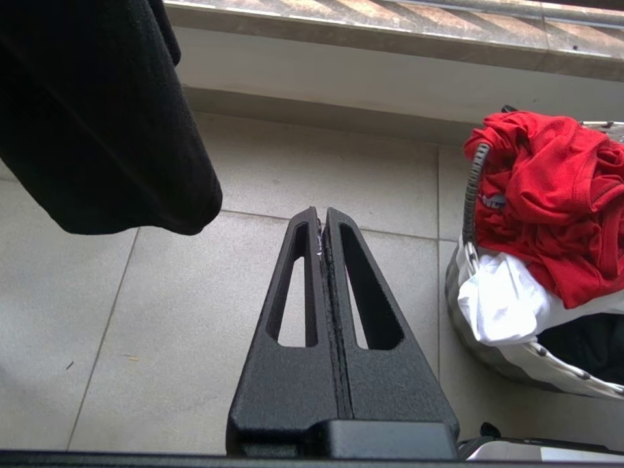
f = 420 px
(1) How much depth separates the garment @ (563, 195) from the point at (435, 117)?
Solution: The range offset of the point at (435, 117) beyond the garment @ (563, 195) is 459 mm.
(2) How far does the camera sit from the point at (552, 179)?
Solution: The depth at the point at (552, 179) is 449 mm.
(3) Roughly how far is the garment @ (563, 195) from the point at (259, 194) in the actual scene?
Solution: The garment @ (563, 195) and the point at (259, 194) sit about 573 mm from each other.
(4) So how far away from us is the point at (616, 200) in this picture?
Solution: The point at (616, 200) sits 445 mm from the camera.
